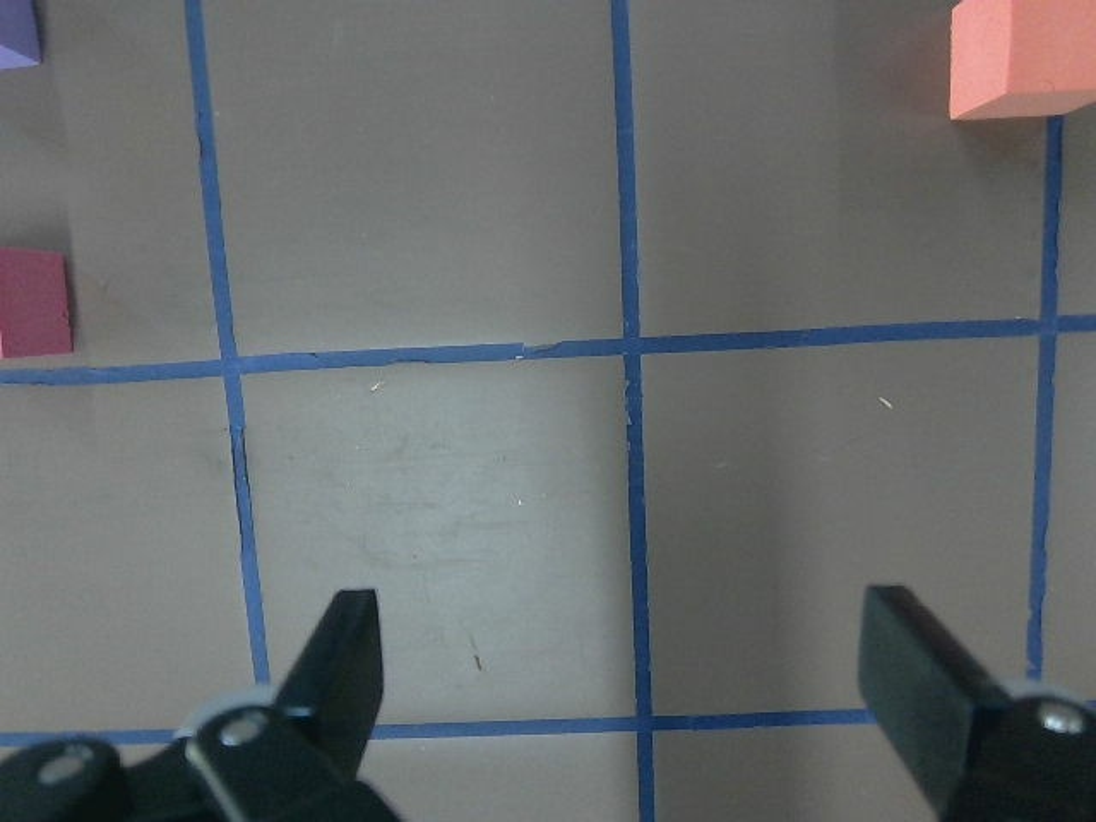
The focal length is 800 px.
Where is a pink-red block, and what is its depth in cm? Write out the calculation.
Location: (36, 329)
Edges: (35, 250), (35, 355)
Apparent size = 355 − 250 = 105 px
Real size ≈ 6.0 cm
Depth = focal length × real size ÷ apparent size = 800 × 6.0 ÷ 105 = 45.7 cm
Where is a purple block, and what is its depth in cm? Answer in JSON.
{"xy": [21, 52], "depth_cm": 44.3}
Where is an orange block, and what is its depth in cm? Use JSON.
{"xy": [1021, 52], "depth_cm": 38.6}
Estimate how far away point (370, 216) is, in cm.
46.6
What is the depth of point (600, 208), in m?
0.461
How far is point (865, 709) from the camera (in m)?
0.501
